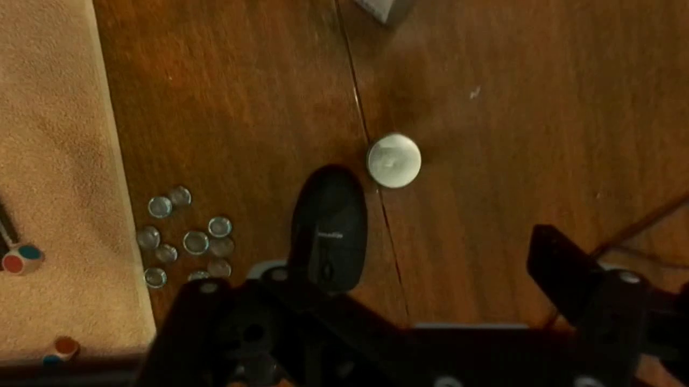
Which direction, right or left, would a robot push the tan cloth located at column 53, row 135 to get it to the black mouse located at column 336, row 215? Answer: Right.
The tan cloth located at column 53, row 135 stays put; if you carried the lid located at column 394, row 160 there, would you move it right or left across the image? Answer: Left.
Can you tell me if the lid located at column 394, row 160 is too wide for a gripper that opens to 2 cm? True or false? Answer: True.
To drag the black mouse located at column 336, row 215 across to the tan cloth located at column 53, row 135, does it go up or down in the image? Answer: Up.
